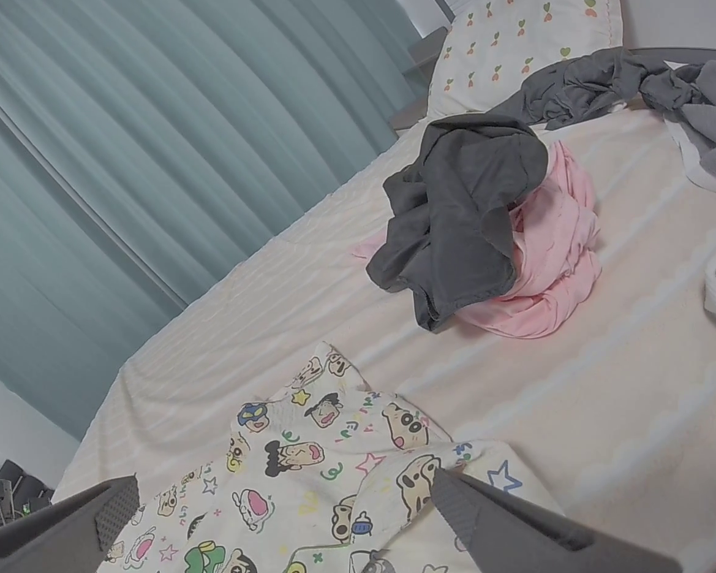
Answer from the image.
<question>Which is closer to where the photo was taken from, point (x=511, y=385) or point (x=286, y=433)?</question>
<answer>point (x=511, y=385)</answer>
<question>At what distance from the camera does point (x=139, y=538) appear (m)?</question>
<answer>roughly 0.267m</answer>
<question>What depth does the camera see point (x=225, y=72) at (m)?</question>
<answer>roughly 1.123m</answer>
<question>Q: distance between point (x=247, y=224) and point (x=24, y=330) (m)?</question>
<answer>roughly 1.570m</answer>
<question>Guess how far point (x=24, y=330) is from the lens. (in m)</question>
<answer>roughly 1.211m</answer>
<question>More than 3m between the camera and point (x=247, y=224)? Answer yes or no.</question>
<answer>no</answer>
